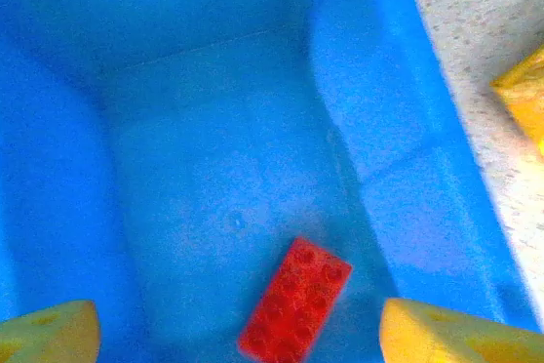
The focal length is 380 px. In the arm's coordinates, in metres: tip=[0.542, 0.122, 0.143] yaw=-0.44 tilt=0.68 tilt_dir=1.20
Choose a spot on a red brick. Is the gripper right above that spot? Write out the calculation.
Red brick: pixel (295, 305)
Spot straight below the gripper: (250, 288)
Gap right in the image ≈ 0.022 m
Gap up in the image ≈ -0.007 m
Image right, in the arm's axes = (cos(yaw), sin(yaw)) = (cos(-0.44), sin(-0.44)) = (0.905, -0.426)
Image up, in the arm's axes = (-sin(yaw), cos(yaw)) = (0.426, 0.905)
Move = gap right · image right + gap up · image up = 0.022 · (0.905, -0.426) + (-0.007) · (0.426, 0.905) = (0.017, -0.016) m
New position = tip + move = (0.542, 0.122) + (0.017, -0.016) = (0.559, 0.106) m
Length of the move = √(0.017² + (-0.016)²) = 0.023 m
Lined up (within 0.02 m)? 0.023 ≥ 0.02, so no
